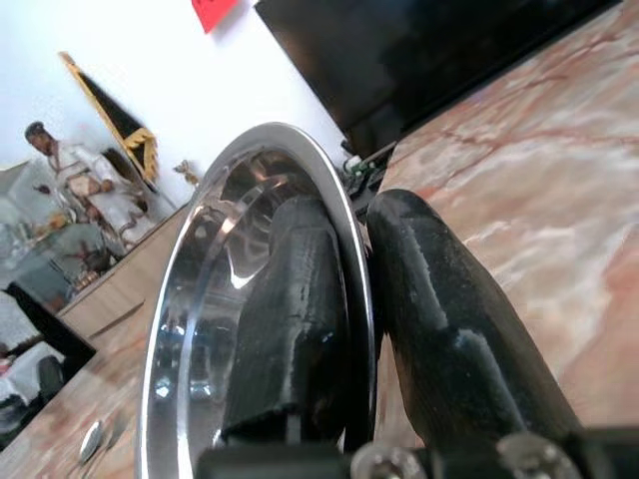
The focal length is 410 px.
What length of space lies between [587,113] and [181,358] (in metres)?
0.399

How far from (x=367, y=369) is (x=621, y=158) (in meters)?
0.308

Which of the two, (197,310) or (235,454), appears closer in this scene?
(235,454)

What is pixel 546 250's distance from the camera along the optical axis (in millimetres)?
259

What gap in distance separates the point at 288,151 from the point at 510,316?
0.076 metres

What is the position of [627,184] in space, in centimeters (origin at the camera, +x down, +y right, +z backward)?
(-3.3, 19.8, -25.8)

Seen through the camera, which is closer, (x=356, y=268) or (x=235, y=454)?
(x=235, y=454)

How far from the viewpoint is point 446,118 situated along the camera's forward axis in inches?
25.99

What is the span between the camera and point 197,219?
7.17 inches

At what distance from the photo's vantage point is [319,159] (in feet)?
0.321

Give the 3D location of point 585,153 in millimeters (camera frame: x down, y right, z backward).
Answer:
(-65, 211, -318)

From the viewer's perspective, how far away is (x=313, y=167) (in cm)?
9.9

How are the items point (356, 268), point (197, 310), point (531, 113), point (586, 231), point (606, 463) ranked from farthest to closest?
point (531, 113), point (586, 231), point (197, 310), point (356, 268), point (606, 463)

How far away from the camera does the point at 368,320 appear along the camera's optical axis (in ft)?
0.227

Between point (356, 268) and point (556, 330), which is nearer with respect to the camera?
point (356, 268)

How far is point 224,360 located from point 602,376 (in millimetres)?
164

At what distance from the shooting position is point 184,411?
17.3 cm

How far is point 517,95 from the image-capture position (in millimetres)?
544

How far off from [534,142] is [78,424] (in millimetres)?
919

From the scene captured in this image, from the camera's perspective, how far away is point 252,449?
5.4 cm

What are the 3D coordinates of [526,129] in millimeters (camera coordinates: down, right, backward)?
(-113, 222, -430)

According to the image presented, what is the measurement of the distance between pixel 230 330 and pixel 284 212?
10.9 cm

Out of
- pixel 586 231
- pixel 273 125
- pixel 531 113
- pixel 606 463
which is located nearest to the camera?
pixel 606 463
